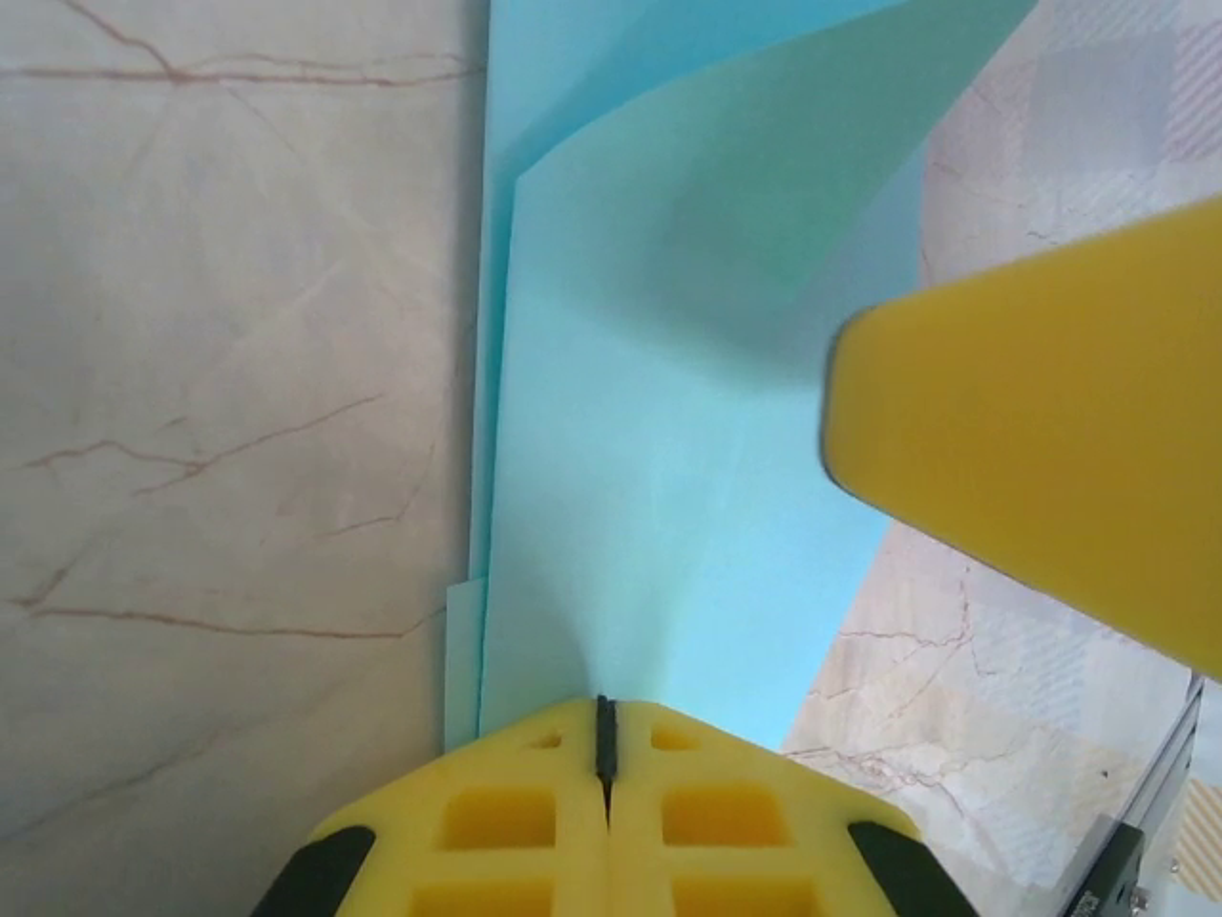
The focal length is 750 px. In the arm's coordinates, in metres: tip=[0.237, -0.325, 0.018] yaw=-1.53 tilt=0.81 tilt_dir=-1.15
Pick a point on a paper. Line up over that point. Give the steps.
Paper: pixel (673, 554)
Spot straight below the gripper: (587, 734)
Gap right in the image ≈ 0.015 m
Gap up in the image ≈ 0.020 m
Image right, in the arm's axes = (cos(yaw), sin(yaw)) = (cos(-1.53), sin(-1.53)) = (0.041, -0.999)
Image up, in the arm's axes = (-sin(yaw), cos(yaw)) = (0.999, 0.041)
Move = gap right × image right + gap up × image up = 0.015 × (0.041, -0.999) + 0.020 × (0.999, 0.041) = (0.021, -0.014) m
New position = tip + move = (0.237, -0.325) + (0.021, -0.014) = (0.258, -0.339) m
Length of the move = √(0.021² + (-0.014)²) = 0.025 m
Lined up before moving (within 0.02 m)? 0.025 ≥ 0.02, so no
